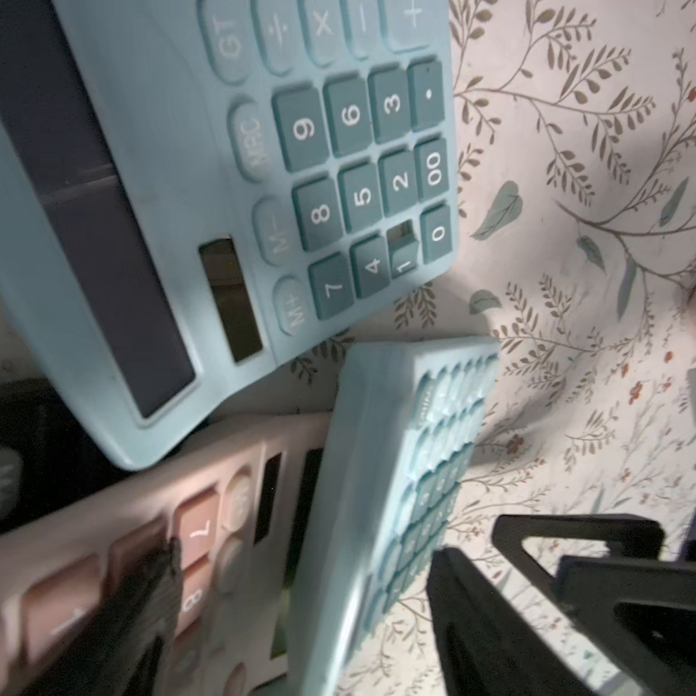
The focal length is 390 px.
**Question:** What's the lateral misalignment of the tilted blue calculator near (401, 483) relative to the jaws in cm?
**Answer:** Right by 3.2 centimeters.

